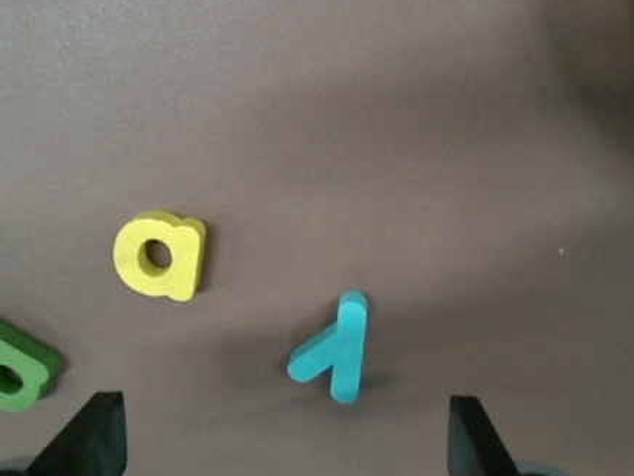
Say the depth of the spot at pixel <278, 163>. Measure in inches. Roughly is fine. 6 in
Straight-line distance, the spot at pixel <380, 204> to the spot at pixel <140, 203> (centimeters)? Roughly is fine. 7 cm
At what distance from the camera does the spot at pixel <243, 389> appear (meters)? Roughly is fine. 0.19 m
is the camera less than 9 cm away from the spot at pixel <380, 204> no
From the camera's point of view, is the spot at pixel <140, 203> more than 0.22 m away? no
